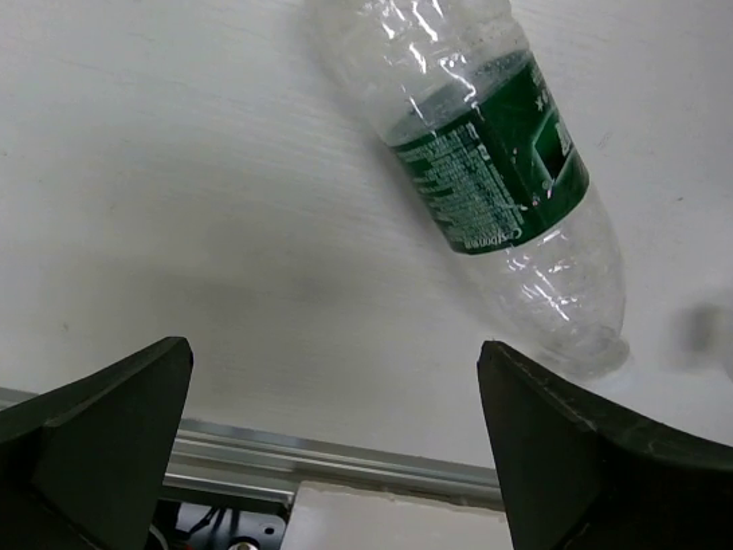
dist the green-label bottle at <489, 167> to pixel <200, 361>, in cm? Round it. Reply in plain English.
A straight line from the green-label bottle at <489, 167> to pixel <200, 361> would be 18 cm long.
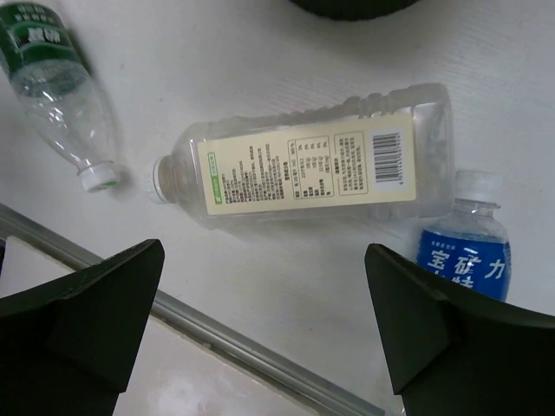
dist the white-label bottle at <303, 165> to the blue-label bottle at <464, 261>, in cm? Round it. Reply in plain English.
A straight line from the white-label bottle at <303, 165> to the blue-label bottle at <464, 261> would be 12 cm long.
